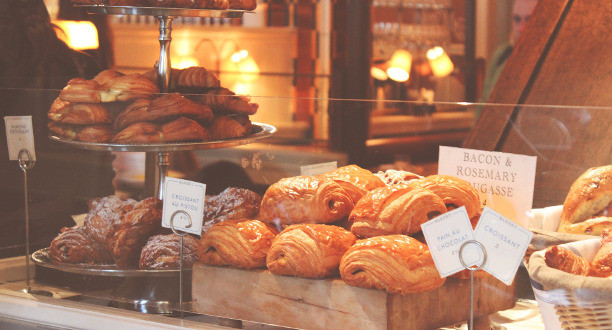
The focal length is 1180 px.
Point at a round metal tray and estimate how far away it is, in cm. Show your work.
Pixel: (175, 147)
Endpoints: (51, 139), (275, 131)
Apparent size = sqrt((275 - 51)^2 + (139 - 131)^2) = 224 px
Actual size ≈ 34.2 cm
Distance from the camera = focal length * actual size / apparent size = 1180 * 34.2 / 224 = 180.2 cm
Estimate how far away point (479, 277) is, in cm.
154.6
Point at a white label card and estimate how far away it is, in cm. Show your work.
Pixel: (494, 178)
Endpoints: (440, 148), (532, 199)
Apparent size = sqrt((532 - 440)^2 + (199 - 148)^2) = 105 px
Actual size ≈ 13.8 cm
Distance from the camera = focal length * actual size / apparent size = 1180 * 13.8 / 105 = 155.1 cm
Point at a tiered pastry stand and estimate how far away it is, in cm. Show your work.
Pixel: (149, 281)
Endpoints: (125, 305), (179, 8)
Apparent size = sqrt((179 - 125)^2 + (305 - 8)^2) = 302 px
Actual size ≈ 46.6 cm
Distance from the camera = focal length * actual size / apparent size = 1180 * 46.6 / 302 = 182.1 cm
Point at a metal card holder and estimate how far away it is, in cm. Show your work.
Pixel: (181, 251)
Endpoints: (180, 210), (181, 316)
Apparent size = sqrt((181 - 180)^2 + (316 - 210)^2) = 106 px
Actual size ≈ 15.9 cm
Distance from the camera = focal length * actual size / apparent size = 1180 * 15.9 / 106 = 177.0 cm
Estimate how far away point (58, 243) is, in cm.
193.0
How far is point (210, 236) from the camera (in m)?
1.69
